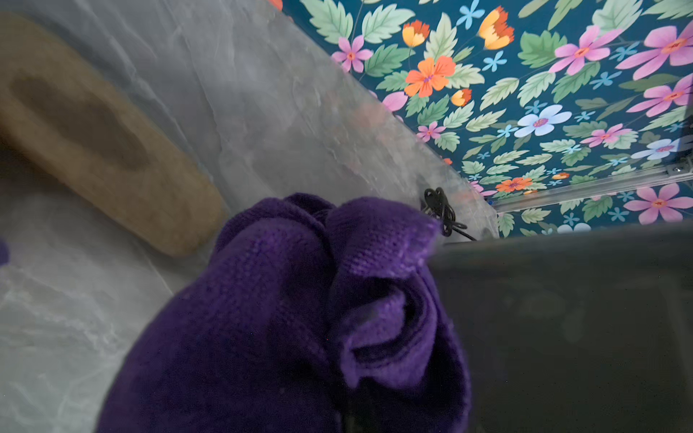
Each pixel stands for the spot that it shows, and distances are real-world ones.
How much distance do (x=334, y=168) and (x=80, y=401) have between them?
0.290 metres

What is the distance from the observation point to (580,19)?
31.7cm

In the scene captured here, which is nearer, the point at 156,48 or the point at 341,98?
the point at 156,48

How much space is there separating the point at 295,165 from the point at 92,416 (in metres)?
0.242

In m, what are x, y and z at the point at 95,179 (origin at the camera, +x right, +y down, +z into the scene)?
(-0.140, -0.021, 0.142)

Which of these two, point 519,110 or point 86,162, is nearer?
point 86,162

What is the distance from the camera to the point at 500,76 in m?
0.396

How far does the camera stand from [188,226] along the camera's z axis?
17.2 centimetres

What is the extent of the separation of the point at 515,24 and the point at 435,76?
112 millimetres

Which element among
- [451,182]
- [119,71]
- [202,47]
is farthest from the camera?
[451,182]

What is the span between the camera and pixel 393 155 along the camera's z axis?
427 mm

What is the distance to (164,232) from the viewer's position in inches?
6.43

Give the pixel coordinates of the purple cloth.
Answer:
(293, 318)

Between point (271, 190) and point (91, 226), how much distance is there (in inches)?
5.46

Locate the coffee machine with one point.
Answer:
(562, 318)

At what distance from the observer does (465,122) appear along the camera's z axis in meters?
0.493

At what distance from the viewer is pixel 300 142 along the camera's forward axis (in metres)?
0.295

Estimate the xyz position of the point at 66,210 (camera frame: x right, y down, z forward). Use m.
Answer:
(-0.172, -0.005, 0.155)

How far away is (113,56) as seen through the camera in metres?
0.185
